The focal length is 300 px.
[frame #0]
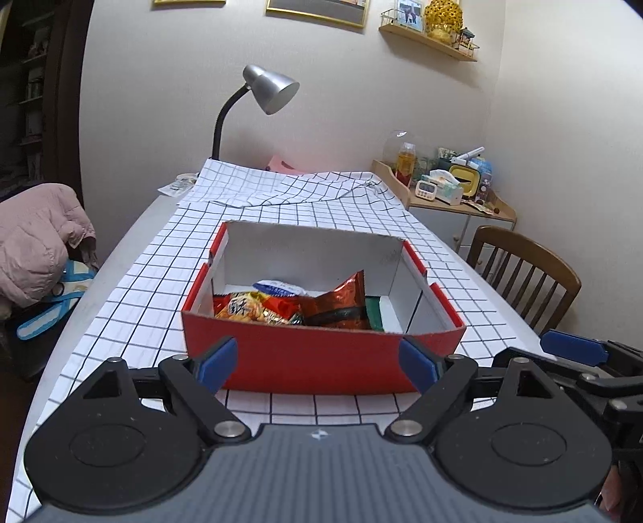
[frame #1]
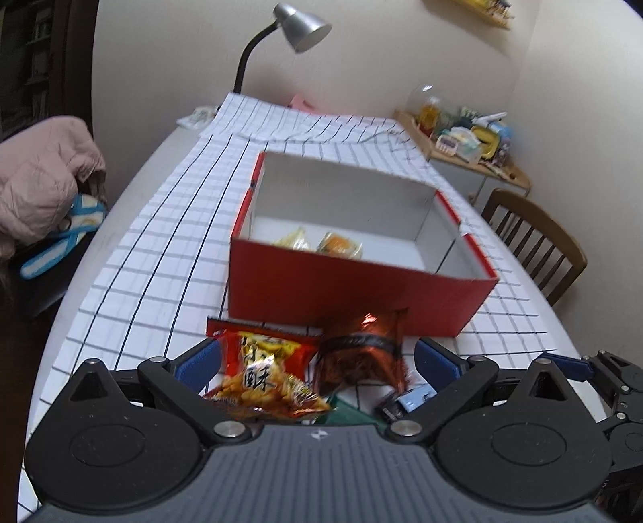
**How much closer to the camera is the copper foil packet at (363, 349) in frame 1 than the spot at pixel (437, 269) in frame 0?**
37.3 centimetres.

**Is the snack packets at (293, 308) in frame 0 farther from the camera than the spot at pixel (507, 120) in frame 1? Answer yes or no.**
No.

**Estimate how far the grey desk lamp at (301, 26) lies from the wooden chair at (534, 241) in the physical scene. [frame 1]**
Around 110.5 centimetres.

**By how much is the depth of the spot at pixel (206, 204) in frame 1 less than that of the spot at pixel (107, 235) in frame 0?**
63.2 centimetres.

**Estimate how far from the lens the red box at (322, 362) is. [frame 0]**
Around 27.2 centimetres.

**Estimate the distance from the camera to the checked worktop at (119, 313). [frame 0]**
Around 35.5 centimetres.

